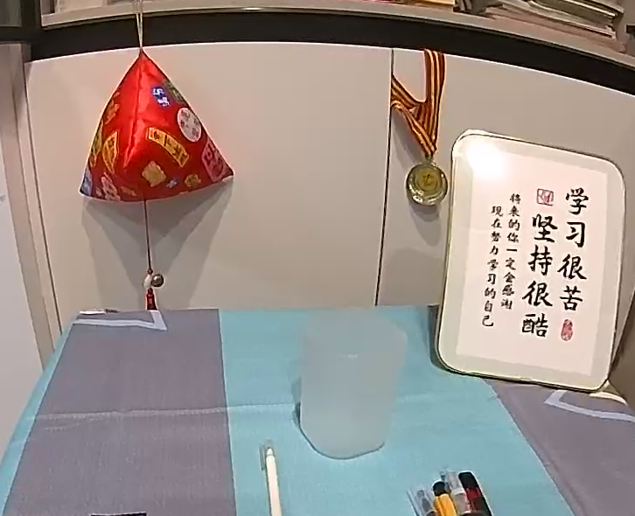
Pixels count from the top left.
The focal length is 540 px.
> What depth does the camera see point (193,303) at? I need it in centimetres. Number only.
82.8
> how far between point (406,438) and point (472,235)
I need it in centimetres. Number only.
21.5
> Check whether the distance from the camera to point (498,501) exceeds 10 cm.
Yes
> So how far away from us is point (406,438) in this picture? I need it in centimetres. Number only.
41.7
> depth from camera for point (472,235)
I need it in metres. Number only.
0.522
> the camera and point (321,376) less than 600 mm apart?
Yes
